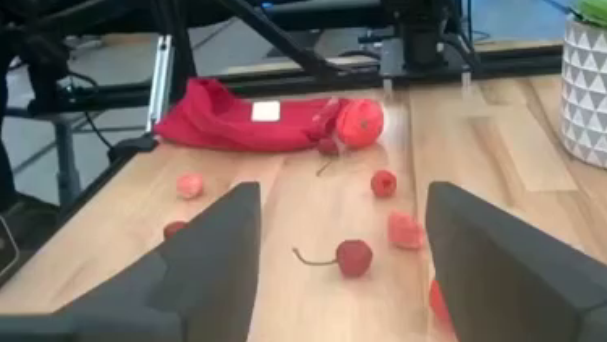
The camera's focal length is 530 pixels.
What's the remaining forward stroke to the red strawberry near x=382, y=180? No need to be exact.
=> Approx. 32 centimetres.
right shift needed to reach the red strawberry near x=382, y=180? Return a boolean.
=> True
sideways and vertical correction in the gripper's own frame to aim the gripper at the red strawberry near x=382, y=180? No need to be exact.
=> Right 6 centimetres, down 17 centimetres.
